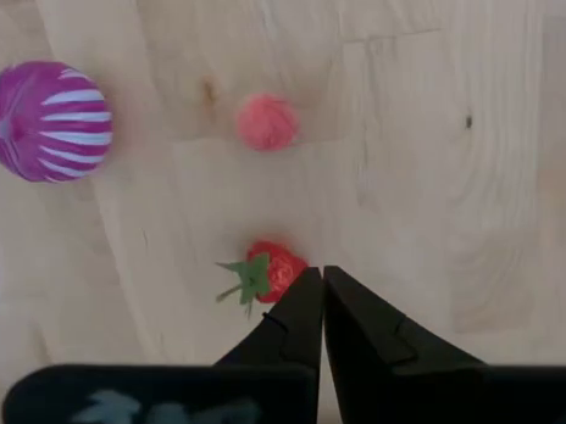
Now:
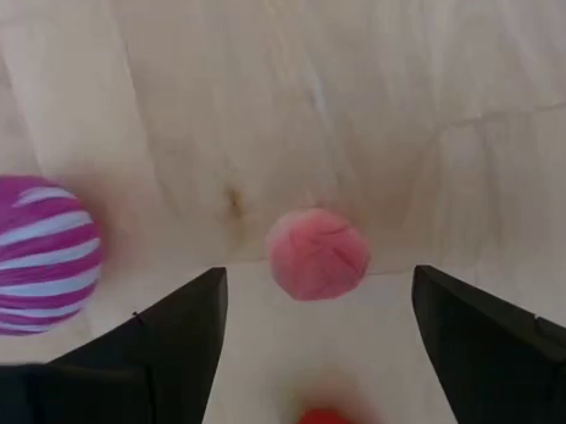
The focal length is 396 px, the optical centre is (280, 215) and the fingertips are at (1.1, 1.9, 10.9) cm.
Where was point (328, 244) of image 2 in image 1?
[275, 108]
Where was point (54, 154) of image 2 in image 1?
[69, 50]
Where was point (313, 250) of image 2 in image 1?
[266, 111]
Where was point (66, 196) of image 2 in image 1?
[88, 79]
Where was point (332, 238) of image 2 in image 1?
[278, 105]
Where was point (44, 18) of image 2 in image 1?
out of view
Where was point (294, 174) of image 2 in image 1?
[251, 71]
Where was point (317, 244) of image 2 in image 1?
[269, 107]
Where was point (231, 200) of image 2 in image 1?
[206, 90]
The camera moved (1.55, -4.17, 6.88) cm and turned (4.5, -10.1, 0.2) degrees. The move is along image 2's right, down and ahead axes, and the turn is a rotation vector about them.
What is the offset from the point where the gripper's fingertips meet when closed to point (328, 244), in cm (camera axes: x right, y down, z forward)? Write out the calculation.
Same point in image 1: (275, 108)
Lens distortion: small
Corrected for the turn = (275, 108) rotated by (-4.5, 10.1, -0.2) degrees = (345, 140)
Disparity in y = 140 − 244 = -104 px
Pixels from centre = 140 − 215 = -75 px
Depth = (focal length × move down − pixels from centre × move ahead) ÷ disparity = (396 × (-4.17) − (-75) × 6.88) ÷ (-104) = (-1651.32 − (-516)) ÷ (-104) = -1135.32 ÷ (-104) = 10.9 cm
Right of the camera = (x − centre x) × depth ÷ focal length = (328 − 280) × 10.9 ÷ 396 = 1.3 cm
Down from the camera = (y − centre y) × depth ÷ focal length = (244 − 215) × 10.9 ÷ 396 = 0.8 cm
Offset = (right, down, depth) − fingertips = (1.3, 0.8, 10.9) − (1.1, 1.9, 10.9) = (0.2, -1.1, 0.0) cm
Between the fingers? yes
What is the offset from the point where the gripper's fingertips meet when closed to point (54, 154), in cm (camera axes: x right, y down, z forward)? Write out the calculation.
Same point in image 1: (69, 50)
Lens distortion: small
Corrected for the turn = (69, 50) rotated by (-4.5, 10.1, -0.2) degrees = (156, 96)
Disparity in x = 156 − 54 = 102 px
Pixels from centre = 156 − 280 = -124 px
Depth = (focal length × move right − pixels from centre × move ahead) ÷ disparity = (396 × 1.55 − (-124) × 6.88) ÷ 102 = (613.8 − (-853.12)) ÷ 102 = 1466.92 ÷ 102 = 14.4 cm
Right of the camera = (x − centre x) × depth ÷ focal length = (54 − 280) × 14.4 ÷ 396 = -8.2 cm
Down from the camera = (y − centre y) × depth ÷ focal length = (154 − 215) × 14.4 ÷ 396 = -2.2 cm
Offset = (right, down, depth) − fingertips = (-8.2, -2.2, 14.4) − (1.1, 1.9, 10.9) = (-9.3, -4.1, 3.5) cm
Between the fingers? no
